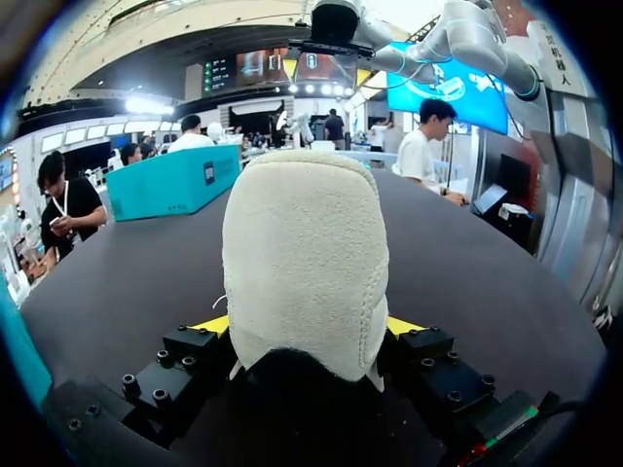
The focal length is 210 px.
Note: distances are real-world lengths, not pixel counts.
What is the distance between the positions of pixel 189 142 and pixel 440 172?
101.94 inches

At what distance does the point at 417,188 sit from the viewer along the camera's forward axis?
58.8cm

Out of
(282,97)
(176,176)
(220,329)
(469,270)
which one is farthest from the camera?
(282,97)

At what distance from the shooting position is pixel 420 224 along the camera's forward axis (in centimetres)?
32.3

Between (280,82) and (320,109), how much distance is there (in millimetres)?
1523

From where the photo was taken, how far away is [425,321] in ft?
0.461

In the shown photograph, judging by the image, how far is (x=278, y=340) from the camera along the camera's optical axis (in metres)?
0.063

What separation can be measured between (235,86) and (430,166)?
21.073ft

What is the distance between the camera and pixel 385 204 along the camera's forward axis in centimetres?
42.0

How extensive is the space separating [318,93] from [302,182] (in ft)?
21.387

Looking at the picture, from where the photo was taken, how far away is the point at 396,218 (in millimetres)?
348

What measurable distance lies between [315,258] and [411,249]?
22.7 centimetres

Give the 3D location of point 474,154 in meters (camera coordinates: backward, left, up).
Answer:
(-1.300, -1.492, 0.762)

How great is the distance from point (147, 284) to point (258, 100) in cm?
675.8

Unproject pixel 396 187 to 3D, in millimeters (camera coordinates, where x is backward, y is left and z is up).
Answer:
(-585, -269, 158)

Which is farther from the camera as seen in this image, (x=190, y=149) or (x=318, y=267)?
(x=190, y=149)

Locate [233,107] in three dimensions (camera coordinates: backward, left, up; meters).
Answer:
(-5.219, 2.412, 4.125)

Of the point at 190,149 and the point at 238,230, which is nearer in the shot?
the point at 238,230

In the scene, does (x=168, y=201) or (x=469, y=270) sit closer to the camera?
(x=469, y=270)

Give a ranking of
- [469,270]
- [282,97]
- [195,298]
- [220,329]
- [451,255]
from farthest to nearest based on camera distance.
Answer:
[282,97] → [451,255] → [469,270] → [195,298] → [220,329]

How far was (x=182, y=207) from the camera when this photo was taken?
379mm

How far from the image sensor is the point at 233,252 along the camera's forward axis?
0.068 metres

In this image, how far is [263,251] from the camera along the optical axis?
0.063m
